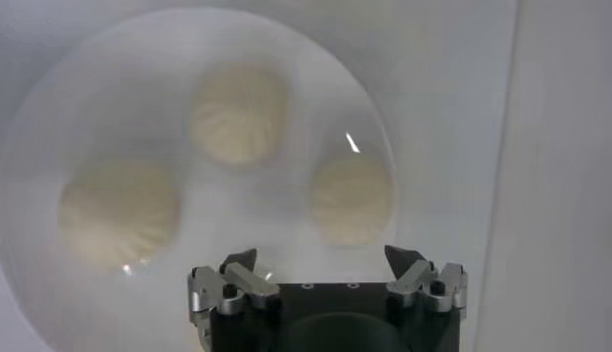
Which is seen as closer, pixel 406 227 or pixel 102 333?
pixel 102 333

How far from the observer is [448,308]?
14.7 cm

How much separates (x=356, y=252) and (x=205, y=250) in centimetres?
14.5

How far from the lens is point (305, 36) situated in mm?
271

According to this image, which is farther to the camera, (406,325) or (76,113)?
(76,113)

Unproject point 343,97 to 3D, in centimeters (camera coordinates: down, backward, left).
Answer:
(-7.8, -29.2, -3.3)

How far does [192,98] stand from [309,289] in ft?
0.61

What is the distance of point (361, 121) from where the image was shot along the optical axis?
0.30m

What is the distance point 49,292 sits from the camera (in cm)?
23.4

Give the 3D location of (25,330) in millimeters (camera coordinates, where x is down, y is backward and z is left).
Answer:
(113, -238, 215)

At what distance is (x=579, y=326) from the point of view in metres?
0.43

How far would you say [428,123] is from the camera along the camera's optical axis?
34.3 cm

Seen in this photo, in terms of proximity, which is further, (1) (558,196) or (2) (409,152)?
(1) (558,196)

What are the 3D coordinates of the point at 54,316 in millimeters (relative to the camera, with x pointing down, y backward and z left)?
(101, -234, 191)

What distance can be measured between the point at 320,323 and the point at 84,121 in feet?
0.74

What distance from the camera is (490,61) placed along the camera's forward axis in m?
0.36

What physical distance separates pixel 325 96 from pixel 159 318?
24.1cm

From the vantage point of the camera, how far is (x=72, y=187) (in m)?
0.24

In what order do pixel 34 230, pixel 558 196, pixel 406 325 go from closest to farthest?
pixel 406 325 → pixel 34 230 → pixel 558 196

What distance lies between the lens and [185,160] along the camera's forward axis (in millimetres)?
264

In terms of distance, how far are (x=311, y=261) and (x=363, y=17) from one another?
0.25 meters

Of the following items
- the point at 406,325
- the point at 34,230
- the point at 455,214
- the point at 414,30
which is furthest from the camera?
the point at 455,214

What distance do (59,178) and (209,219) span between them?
114 mm
